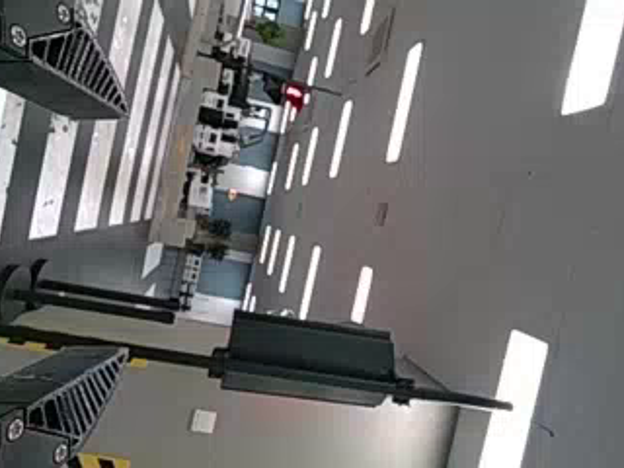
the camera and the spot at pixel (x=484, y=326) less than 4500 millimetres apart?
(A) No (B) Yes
B
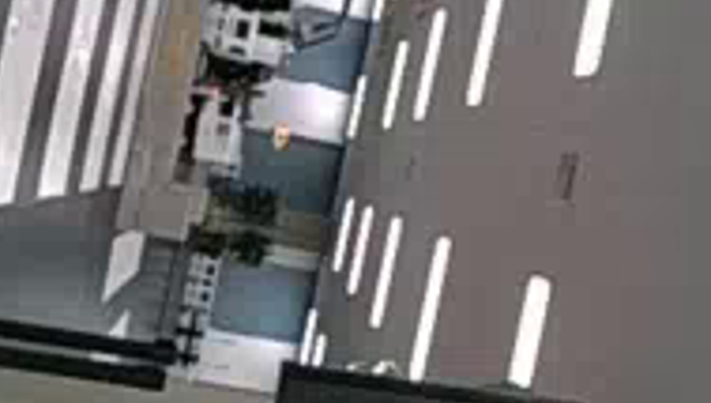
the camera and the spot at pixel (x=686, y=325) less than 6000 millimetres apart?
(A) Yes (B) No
A
